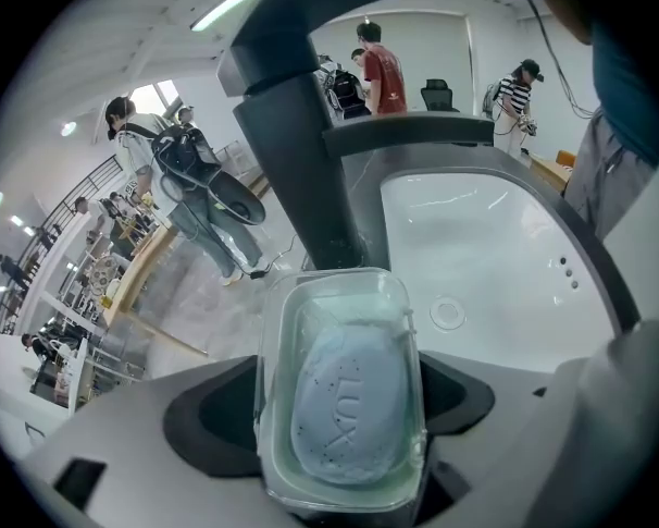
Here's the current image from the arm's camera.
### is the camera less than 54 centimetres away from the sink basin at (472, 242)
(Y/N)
Y

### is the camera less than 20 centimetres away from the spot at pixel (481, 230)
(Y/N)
N

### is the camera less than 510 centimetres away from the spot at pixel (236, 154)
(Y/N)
Y

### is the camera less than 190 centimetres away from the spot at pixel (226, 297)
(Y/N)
Y

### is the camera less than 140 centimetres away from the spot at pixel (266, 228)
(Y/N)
N

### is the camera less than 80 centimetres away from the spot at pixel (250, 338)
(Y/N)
N

